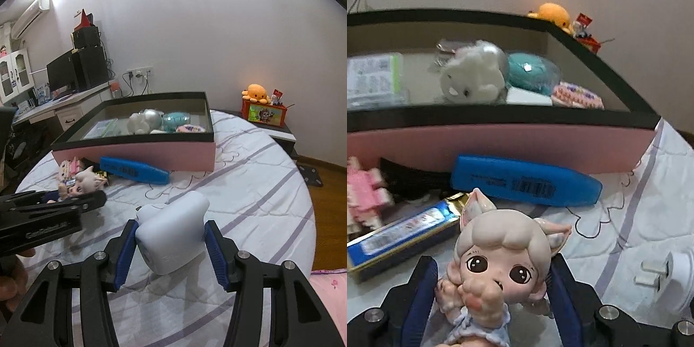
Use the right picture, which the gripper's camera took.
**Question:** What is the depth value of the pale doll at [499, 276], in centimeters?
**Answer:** 9.5 centimeters from the camera.

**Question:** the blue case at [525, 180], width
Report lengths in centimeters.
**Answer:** Roughly 2.5 centimeters.

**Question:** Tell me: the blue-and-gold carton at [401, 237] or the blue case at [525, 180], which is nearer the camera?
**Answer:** It's the blue-and-gold carton.

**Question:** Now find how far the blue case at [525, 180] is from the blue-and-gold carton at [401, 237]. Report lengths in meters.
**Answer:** Straight line: 0.075 meters.

